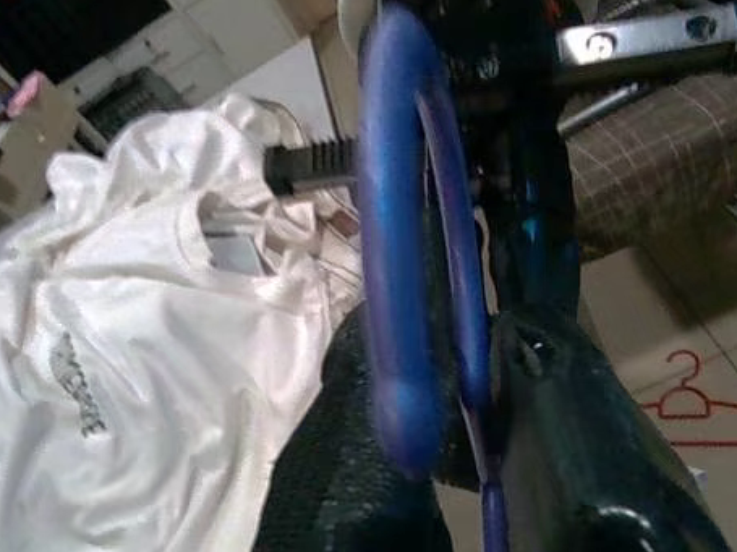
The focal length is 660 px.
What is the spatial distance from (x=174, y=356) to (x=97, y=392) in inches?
1.90

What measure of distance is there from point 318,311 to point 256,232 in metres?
0.106

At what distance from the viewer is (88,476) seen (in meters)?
0.380

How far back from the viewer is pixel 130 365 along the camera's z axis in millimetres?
404

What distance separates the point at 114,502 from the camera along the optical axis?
37.2cm

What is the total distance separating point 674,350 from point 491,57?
112.1cm

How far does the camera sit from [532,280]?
142 millimetres

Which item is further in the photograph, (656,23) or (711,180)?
(711,180)

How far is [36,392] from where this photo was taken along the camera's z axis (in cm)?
40.7

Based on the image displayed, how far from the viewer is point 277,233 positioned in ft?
1.575

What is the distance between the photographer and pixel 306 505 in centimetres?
6.1

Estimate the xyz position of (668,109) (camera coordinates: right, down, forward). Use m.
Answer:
(0.417, -0.232, 0.888)

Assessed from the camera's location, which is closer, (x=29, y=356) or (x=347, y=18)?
(x=347, y=18)

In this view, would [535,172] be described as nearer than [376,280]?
No

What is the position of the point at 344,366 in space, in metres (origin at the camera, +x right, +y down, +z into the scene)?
(-0.003, 0.011, 0.078)

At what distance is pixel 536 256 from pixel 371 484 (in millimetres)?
93

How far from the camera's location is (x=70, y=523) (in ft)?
1.230

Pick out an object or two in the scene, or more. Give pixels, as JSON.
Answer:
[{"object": "hook", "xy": [407, 240]}]
